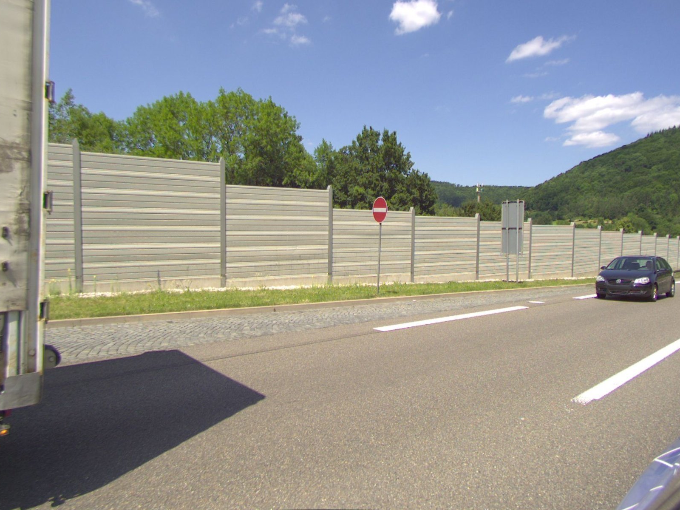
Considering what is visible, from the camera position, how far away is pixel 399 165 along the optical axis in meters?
47.9

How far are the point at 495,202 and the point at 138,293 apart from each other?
59338mm

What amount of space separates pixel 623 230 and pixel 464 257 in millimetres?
16437

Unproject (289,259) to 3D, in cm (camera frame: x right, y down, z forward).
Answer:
(-179, 15, 1469)

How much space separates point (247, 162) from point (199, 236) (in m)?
25.8

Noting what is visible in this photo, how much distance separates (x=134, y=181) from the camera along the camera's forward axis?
11969 mm

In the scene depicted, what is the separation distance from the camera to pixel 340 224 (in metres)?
15.7

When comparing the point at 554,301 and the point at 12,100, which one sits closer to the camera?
the point at 12,100

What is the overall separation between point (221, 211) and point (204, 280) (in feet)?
7.15

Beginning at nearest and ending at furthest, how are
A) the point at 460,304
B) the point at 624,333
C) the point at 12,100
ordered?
the point at 12,100 < the point at 624,333 < the point at 460,304

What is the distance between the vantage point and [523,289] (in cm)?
1642

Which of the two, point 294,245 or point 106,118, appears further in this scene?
point 294,245

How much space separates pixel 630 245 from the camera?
2981cm

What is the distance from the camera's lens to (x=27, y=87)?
225 cm

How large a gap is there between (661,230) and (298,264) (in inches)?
1312

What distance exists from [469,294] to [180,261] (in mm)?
9421

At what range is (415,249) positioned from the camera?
17.7 meters

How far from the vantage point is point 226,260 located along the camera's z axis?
13527mm

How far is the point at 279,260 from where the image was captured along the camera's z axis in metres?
14.5

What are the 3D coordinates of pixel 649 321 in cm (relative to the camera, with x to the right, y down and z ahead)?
(667, 137, 932)

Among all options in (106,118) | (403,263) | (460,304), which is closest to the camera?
(106,118)

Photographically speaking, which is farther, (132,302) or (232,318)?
(132,302)

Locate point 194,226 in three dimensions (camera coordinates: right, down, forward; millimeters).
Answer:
(-4516, -851, 12947)
